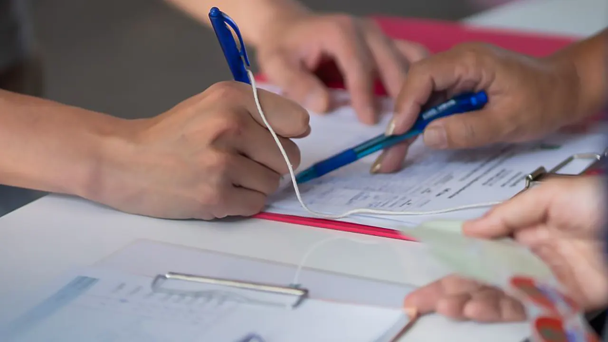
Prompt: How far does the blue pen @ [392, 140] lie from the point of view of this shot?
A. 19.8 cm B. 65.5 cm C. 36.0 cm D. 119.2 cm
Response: B.

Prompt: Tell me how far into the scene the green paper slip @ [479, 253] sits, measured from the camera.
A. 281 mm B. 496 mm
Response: B.

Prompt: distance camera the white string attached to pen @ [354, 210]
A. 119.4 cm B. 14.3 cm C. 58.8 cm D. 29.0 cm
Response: C.

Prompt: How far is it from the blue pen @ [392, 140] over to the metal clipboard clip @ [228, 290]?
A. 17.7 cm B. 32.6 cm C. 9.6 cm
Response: A.

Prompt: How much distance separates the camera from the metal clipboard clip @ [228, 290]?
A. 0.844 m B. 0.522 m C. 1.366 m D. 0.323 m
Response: B.

